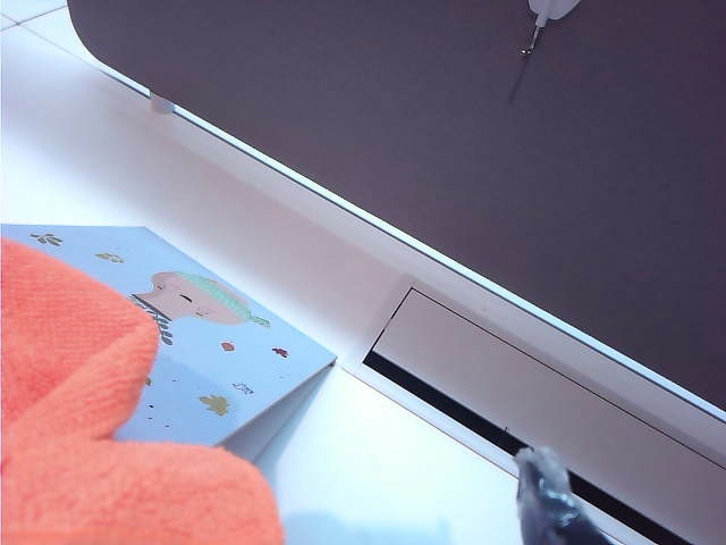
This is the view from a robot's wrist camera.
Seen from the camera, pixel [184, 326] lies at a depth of 31 centimeters.
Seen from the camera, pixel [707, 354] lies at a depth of 40 centimeters.
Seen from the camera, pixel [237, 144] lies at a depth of 53 centimeters.
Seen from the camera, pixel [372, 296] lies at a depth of 45 centimeters.
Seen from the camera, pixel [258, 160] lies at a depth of 52 centimeters.
